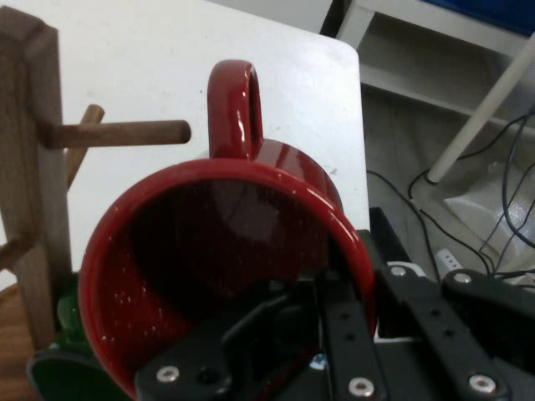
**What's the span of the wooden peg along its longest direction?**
The estimate for the length of the wooden peg is 5.5 cm.

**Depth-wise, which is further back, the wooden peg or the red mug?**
Depth comparison of the wooden peg and the red mug: the farther is the red mug.

